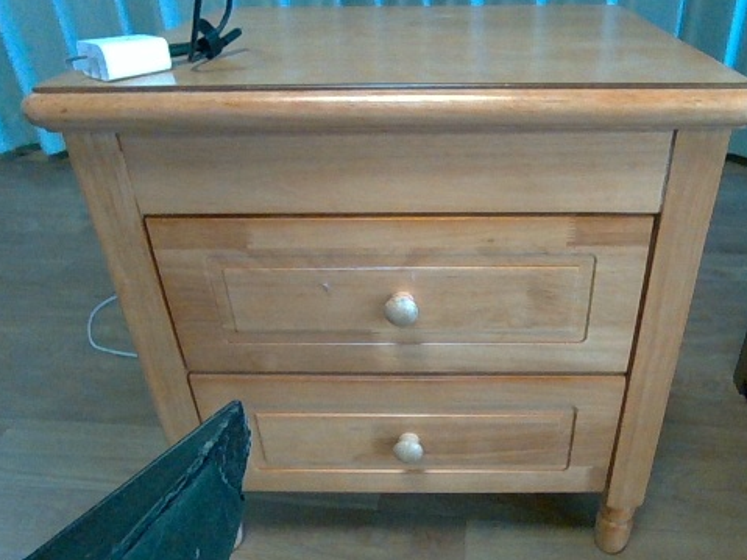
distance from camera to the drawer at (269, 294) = 47.8 cm
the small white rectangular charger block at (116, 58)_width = 2.5 cm
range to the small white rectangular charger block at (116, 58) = 39.6 cm
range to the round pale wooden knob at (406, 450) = 54.7 cm
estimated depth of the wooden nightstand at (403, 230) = 44.8 cm
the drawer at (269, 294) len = 36.5 cm
